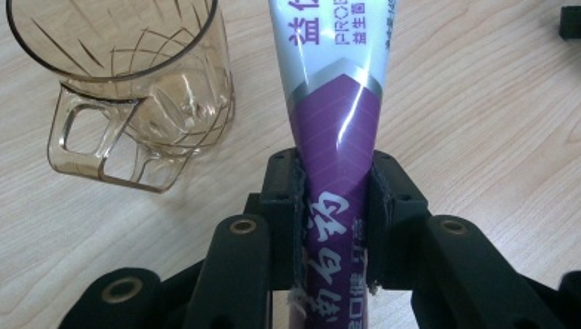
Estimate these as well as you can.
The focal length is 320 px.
mug (x, y): x=134, y=83
distance from camera to the surface at x=405, y=27: 25.1 centimetres.
point-to-point distance the surface at x=374, y=49–the surface at x=381, y=143: 14.2 centimetres.
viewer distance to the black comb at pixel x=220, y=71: Can't see any black comb.
